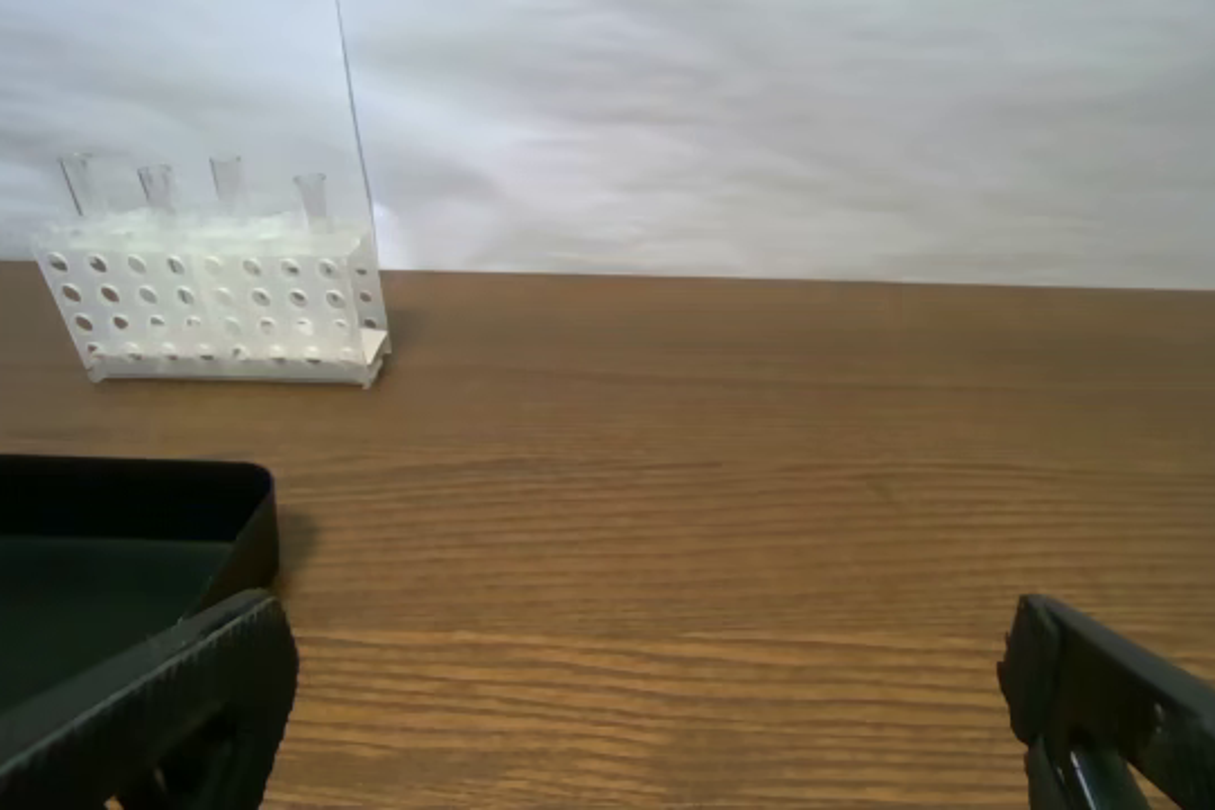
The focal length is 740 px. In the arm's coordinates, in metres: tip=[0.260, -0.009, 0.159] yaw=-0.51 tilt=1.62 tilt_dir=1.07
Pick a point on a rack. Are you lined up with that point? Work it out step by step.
Rack: at (217, 298)
Going straight down, the gripper lands: below the picture
Error right in the picture ≈ -0.274 m
Error up in the picture ≈ 0.314 m
Picture right, in the arm's axes = (cos(yaw), sin(yaw)) = (cos(-0.51), sin(-0.51)) = (0.873, -0.488)
Picture up, in the arm's axes = (-sin(yaw), cos(yaw)) = (0.488, 0.873)
Move = error right × picture right + error up × picture up = -0.274 × (0.873, -0.488) + 0.314 × (0.488, 0.873) = (-0.086, 0.408) m
Goal = tip + move = (0.260, -0.009) + (-0.086, 0.408) = (0.174, 0.399) m
Length of the move = √((-0.086)² + 0.408²) = 0.417 m
Lined up (within 0.02 m)? 0.417 ≥ 0.02, so no
